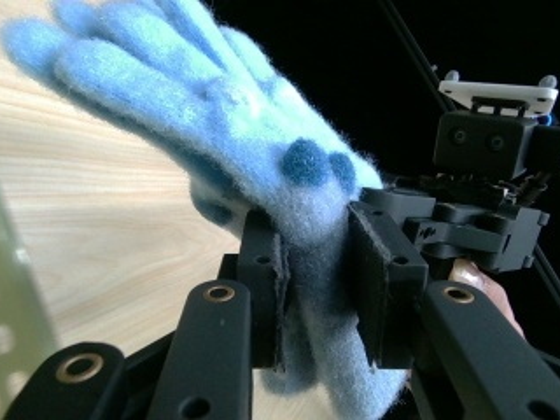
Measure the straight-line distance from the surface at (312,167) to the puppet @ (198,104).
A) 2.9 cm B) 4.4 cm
A)

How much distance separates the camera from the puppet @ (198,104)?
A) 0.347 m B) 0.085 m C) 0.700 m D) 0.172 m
B)

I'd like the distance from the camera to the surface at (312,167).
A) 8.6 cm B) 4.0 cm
A)

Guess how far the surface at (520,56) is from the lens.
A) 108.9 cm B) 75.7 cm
A)

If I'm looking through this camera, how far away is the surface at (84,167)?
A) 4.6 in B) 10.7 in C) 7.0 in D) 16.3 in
B)

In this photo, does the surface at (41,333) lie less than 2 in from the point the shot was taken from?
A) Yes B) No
B)

